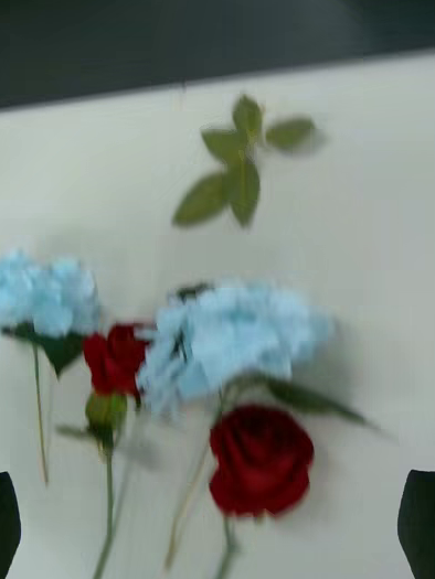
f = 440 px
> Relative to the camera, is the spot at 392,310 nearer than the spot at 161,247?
yes
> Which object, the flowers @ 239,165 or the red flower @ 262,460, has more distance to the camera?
the flowers
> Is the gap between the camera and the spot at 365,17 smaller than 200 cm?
yes
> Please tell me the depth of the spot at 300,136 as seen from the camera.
36.7 cm
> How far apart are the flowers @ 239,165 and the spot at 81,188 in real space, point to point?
21.2 cm
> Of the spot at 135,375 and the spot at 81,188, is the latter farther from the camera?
yes
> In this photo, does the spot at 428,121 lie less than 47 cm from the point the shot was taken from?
yes
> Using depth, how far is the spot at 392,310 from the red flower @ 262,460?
15.5 cm
